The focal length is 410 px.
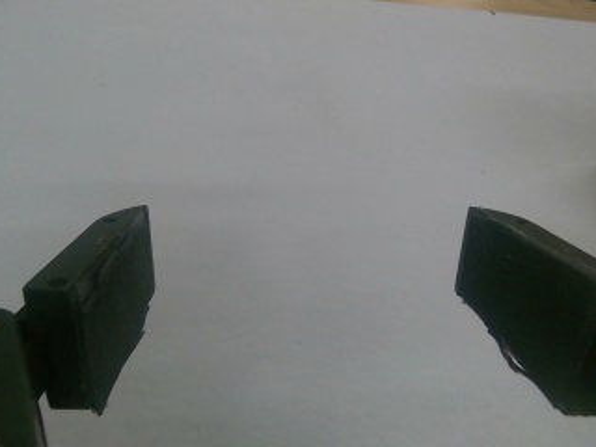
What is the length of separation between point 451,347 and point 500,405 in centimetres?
2.5

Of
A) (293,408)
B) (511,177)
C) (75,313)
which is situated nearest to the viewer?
(75,313)

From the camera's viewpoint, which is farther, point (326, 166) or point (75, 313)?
point (326, 166)

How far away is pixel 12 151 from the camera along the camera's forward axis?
174 mm

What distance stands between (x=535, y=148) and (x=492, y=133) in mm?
28

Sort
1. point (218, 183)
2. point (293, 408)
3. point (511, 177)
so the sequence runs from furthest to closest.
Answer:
point (511, 177), point (218, 183), point (293, 408)

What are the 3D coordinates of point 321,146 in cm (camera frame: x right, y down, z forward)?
(1.2, -4.2, 22.3)

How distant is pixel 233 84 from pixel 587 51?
0.328 metres

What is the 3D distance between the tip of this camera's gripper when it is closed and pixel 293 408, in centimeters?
6.7

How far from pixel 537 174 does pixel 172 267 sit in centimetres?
21.8

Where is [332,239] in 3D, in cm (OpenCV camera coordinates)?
(1.5, 0.7, 18.7)

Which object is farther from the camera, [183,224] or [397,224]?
[397,224]

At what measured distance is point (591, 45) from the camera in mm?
384

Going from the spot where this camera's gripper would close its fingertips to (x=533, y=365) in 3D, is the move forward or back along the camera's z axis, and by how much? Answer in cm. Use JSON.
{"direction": "back", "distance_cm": 2.7}

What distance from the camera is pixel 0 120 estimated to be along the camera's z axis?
183 millimetres

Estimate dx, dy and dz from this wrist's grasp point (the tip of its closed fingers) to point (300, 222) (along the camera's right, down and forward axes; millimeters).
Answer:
(0, -2, 76)

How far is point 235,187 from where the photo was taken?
19.2 cm

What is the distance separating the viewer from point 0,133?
0.586 feet

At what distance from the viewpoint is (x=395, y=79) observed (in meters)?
0.280

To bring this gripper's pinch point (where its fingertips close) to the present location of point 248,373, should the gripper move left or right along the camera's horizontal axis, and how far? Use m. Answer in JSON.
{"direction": "left", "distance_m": 0.018}

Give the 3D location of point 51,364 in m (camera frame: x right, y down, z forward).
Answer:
(-0.040, 0.023, 0.063)

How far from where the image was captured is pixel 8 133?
0.180 m

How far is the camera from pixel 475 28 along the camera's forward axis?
0.355 m

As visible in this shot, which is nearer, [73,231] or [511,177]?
[73,231]

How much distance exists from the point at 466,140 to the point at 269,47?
140mm

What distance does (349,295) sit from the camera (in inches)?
6.75

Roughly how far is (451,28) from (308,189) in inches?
9.33
